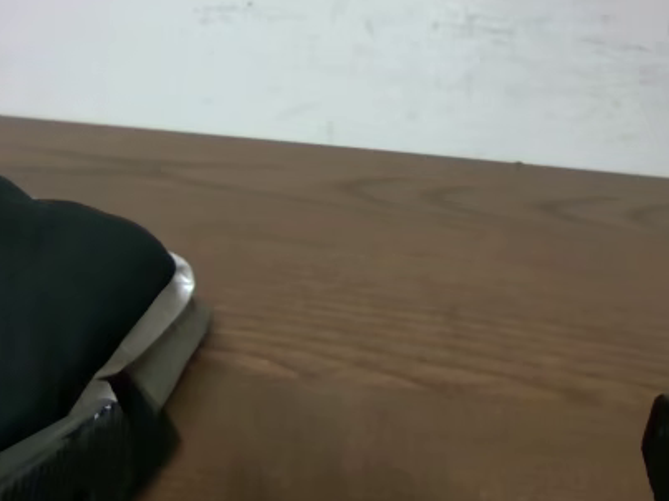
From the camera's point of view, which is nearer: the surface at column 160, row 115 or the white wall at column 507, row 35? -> The white wall at column 507, row 35, by the look of it.
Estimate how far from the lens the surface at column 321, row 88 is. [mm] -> The depth is 579 mm.
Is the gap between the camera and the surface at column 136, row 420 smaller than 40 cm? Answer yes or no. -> yes
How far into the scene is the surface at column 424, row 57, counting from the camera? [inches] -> I'd say 21.5 in.
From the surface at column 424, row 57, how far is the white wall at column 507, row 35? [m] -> approx 0.086 m
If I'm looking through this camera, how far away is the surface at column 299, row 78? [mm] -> Depth: 576 mm.
